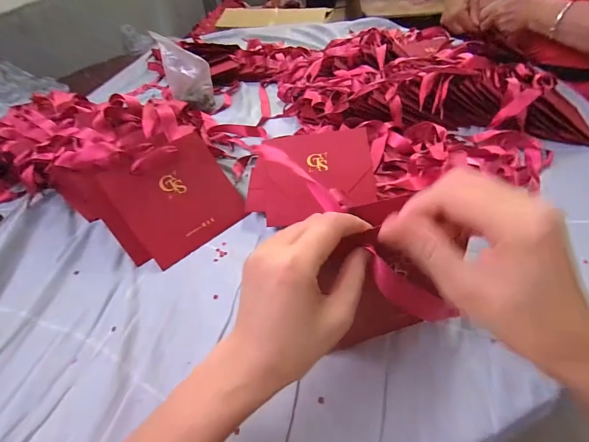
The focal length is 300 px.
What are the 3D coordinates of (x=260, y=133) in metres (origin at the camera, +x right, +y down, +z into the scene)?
(-0.064, -0.164, 0.555)

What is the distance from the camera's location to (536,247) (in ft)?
0.445

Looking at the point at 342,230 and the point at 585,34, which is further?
the point at 585,34

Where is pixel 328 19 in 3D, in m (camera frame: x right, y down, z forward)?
(0.180, -1.076, 1.576)

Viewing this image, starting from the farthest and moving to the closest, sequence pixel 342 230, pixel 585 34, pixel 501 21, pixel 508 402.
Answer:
pixel 501 21 > pixel 585 34 > pixel 508 402 > pixel 342 230

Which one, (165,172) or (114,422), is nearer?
(114,422)

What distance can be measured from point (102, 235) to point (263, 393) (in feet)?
1.187

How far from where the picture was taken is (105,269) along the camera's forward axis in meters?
0.369

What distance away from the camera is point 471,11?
2.315 feet

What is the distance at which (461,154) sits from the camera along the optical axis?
405mm

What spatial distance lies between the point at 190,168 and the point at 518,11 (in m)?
0.753

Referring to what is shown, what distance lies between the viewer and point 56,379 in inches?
11.04

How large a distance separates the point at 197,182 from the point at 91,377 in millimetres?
245

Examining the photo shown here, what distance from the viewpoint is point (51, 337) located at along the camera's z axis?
0.309m

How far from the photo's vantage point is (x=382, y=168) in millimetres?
449

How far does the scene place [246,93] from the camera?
0.719m

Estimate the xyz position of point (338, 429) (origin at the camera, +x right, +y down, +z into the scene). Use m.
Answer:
(0.035, 0.168, 0.238)

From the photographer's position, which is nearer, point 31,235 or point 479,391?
point 479,391

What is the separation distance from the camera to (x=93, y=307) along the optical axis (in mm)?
333

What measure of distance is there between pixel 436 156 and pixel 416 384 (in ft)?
0.994

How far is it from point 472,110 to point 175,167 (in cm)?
51.1

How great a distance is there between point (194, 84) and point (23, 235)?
1.368 feet

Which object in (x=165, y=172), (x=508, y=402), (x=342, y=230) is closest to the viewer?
(x=342, y=230)
